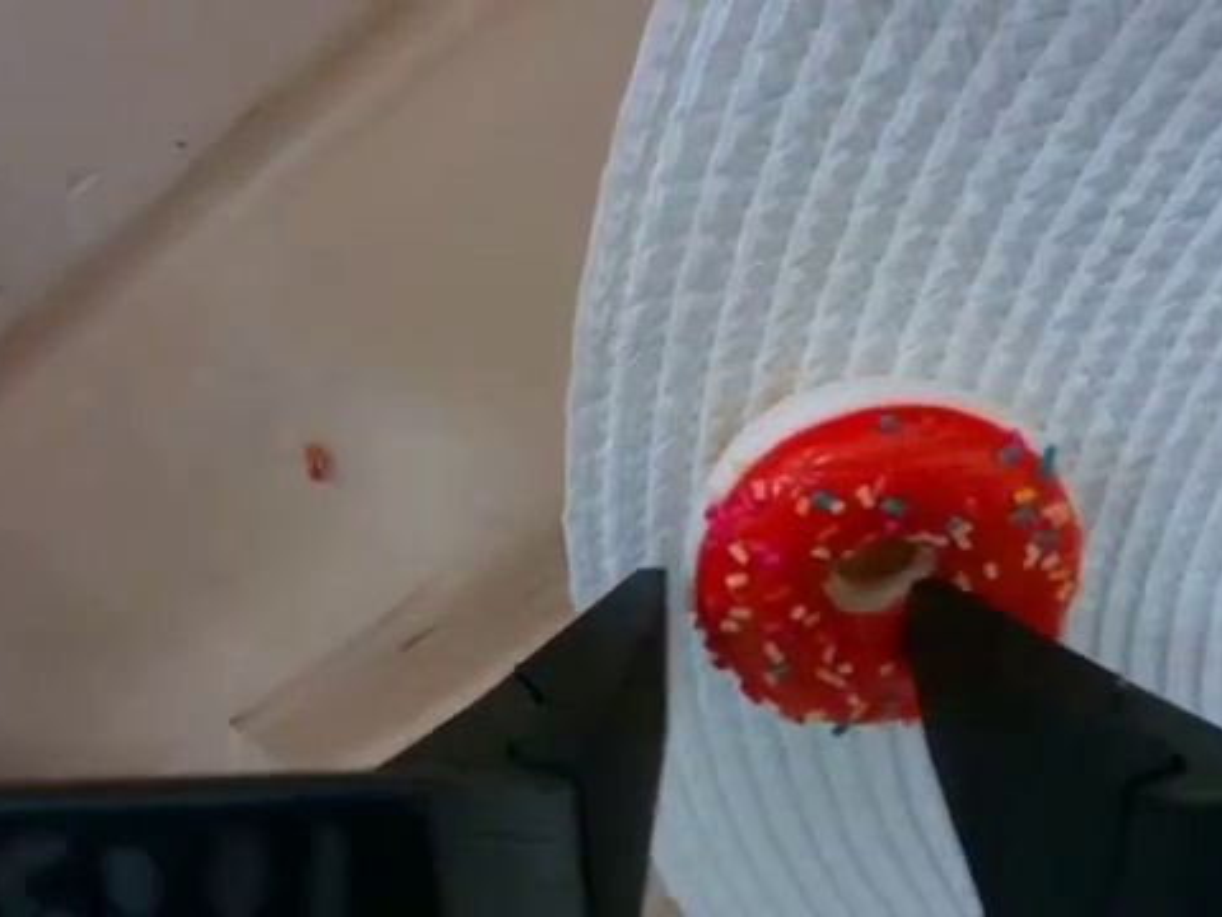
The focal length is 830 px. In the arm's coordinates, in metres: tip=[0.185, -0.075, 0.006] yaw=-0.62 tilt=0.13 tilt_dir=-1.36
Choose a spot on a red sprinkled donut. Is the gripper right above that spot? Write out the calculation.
Red sprinkled donut: pixel (884, 561)
Spot straight below the gripper: (801, 609)
Error right in the picture: about 0.007 m
Error up in the picture: about 0.012 m
Picture right, in the arm's axes = (cos(yaw), sin(yaw)) = (cos(-0.62), sin(-0.62)) = (0.814, -0.581)
Picture up, in the arm's axes = (-sin(yaw), cos(yaw)) = (0.581, 0.814)
Move = error right * picture right + error up * picture up = 0.007 * (0.814, -0.581) + 0.012 * (0.581, 0.814) = (0.013, 0.006) m
Target = tip + move = (0.185, -0.075) + (0.013, 0.006) = (0.198, -0.069) m
Length of the move = sqrt(0.013^2 + 0.006^2) = 0.014 m
Lined up (within 0.02 m)? 0.014 < 0.02, so yes
